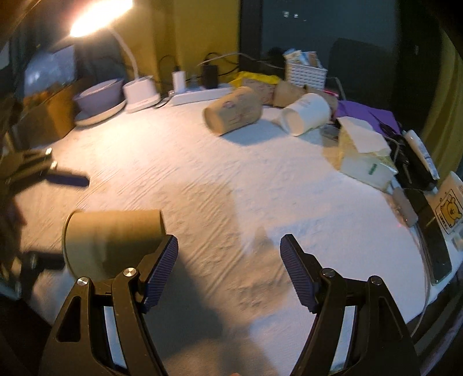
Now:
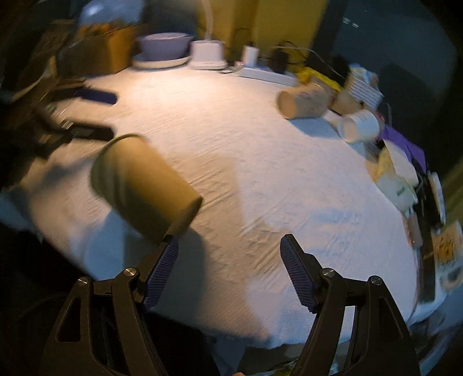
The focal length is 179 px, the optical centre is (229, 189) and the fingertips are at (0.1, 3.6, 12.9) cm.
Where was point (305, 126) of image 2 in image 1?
[241, 136]
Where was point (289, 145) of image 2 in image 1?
[220, 166]
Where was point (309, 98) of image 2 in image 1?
[234, 106]
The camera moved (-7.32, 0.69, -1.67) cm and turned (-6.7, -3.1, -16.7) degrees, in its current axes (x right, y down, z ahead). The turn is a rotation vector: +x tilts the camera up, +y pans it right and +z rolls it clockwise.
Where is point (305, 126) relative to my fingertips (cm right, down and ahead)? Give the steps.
Match in image 1: (241, 136)
Lens distortion: too large to triangulate
Depth ≈ 29.1 cm
Right of the camera ≈ 14.0 cm
Down from the camera ≈ -11.6 cm
Offset = (right, down, depth) - fingertips = (14.0, -11.6, 29.1) - (0.1, 3.6, 12.9) = (13.9, -15.2, 16.2) cm
Is that point where the fingertips would close? no
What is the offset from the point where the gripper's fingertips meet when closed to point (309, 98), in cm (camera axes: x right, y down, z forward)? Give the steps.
Match in image 1: (234, 106)
Lens distortion: too large to triangulate
Depth ≈ 25.6 cm
Right of the camera ≈ 13.9 cm
Down from the camera ≈ -15.6 cm
Offset = (right, down, depth) - fingertips = (13.9, -15.6, 25.6) - (0.1, 3.6, 12.9) = (13.8, -19.2, 12.7) cm
Is that point where the fingertips would close? no
